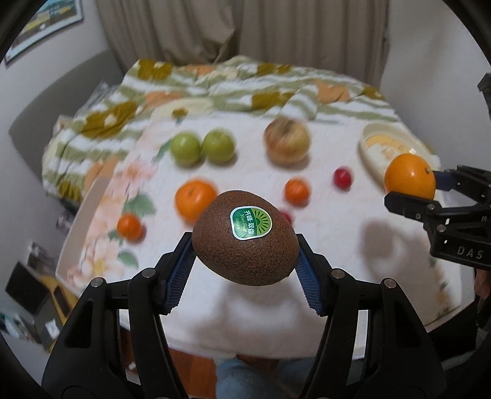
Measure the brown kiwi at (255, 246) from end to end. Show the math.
Physical size ≈ 5.9 cm
Opposite edges: (202, 211), (292, 270)
Size in pixels = √((292 - 202)² + (270 - 211)²) = 108 px
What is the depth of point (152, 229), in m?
0.239
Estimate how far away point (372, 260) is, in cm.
19.0
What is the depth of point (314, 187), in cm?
26.5
